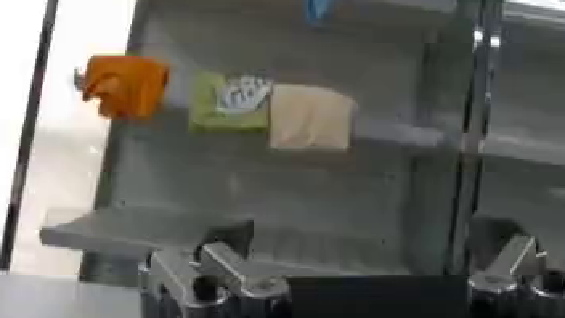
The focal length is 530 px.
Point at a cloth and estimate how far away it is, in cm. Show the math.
Pixel: (313, 110)
Endpoints: (272, 118), (352, 118)
Span in the image = 352 - 272 = 80 px
True span ~ 18.9 cm
Distance = focal length * true span / span in the image = 530 * 18.9 / 80 = 125.2 cm
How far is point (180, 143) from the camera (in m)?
1.604
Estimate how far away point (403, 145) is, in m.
1.319
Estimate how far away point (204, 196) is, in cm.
159.9
